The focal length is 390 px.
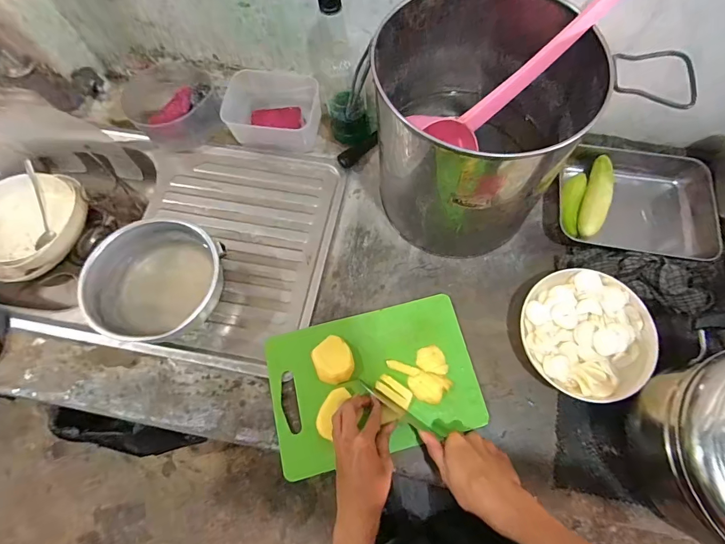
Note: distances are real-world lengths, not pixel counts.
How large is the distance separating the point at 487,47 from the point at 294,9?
0.293 metres

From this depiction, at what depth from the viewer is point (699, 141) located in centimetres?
60.5

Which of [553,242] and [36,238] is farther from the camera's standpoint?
[36,238]

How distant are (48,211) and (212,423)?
561 millimetres

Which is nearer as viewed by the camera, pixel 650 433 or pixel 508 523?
pixel 508 523

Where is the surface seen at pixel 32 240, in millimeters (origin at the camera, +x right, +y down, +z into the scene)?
(-621, -62, 777)

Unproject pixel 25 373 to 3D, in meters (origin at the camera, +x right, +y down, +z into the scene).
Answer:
(-0.505, 0.152, 0.629)

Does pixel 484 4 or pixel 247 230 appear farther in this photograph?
pixel 247 230

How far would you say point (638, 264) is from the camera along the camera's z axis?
56.6cm

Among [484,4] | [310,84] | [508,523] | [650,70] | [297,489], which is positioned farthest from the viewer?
[297,489]

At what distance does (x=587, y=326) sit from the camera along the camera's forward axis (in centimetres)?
55.4

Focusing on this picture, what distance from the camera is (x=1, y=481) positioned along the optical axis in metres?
1.274

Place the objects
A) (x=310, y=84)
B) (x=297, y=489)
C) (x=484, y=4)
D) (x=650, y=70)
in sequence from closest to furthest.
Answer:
(x=484, y=4) < (x=650, y=70) < (x=310, y=84) < (x=297, y=489)

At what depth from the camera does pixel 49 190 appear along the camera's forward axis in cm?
80.2

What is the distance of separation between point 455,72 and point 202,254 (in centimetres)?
50.7

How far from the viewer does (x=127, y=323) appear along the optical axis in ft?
2.047

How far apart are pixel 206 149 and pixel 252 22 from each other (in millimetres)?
242

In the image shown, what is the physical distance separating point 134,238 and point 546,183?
62.6 centimetres

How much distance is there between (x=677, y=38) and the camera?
0.488m

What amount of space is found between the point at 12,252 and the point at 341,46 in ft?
2.311

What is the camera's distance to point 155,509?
124.7 centimetres

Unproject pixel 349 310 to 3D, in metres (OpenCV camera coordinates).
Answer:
(-0.017, 0.060, 0.630)

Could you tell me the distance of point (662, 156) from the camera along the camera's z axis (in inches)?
24.08
